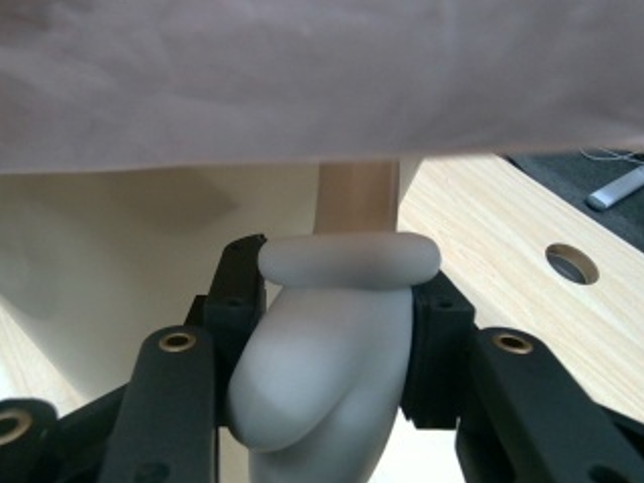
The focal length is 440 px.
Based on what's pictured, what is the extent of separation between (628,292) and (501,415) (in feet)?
1.468

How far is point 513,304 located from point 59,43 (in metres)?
0.392

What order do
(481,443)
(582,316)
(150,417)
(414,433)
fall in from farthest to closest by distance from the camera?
(582,316)
(414,433)
(481,443)
(150,417)

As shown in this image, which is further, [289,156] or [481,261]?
[481,261]

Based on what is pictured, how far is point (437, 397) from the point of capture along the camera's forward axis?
0.085 meters

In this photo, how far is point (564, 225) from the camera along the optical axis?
476mm

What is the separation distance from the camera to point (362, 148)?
7.1cm

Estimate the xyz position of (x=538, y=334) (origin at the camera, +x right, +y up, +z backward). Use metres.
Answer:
(0.174, -0.075, -0.371)

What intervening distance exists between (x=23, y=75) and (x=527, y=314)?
396 millimetres

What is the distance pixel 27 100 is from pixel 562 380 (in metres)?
0.092

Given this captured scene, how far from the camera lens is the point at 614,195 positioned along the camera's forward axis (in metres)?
1.664

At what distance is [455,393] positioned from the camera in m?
0.084

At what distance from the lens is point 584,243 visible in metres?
0.463

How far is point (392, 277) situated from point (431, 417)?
0.090 feet

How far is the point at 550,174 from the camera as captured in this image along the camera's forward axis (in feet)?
5.682

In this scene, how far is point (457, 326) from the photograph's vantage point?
82 mm

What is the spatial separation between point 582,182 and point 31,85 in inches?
77.26

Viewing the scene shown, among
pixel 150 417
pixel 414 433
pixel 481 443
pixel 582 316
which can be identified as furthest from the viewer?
pixel 582 316

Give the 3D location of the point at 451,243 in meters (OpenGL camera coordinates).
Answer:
(0.119, -0.002, -0.421)

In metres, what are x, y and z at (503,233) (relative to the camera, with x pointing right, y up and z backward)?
(0.177, 0.008, -0.448)

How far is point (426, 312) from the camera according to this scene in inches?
3.28

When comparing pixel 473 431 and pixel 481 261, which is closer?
pixel 473 431

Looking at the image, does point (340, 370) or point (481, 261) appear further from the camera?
point (481, 261)
